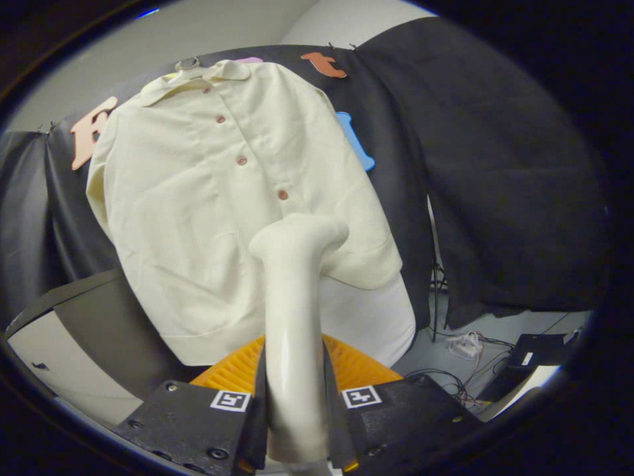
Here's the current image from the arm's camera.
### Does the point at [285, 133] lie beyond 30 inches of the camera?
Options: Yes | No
No

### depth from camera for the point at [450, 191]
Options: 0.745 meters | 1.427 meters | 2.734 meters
0.745 meters

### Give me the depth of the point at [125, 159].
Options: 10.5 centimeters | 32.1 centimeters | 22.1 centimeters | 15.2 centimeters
22.1 centimeters

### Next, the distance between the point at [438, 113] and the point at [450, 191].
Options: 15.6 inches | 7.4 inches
15.6 inches

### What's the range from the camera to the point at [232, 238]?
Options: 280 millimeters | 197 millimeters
280 millimeters

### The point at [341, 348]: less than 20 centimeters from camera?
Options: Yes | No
Yes

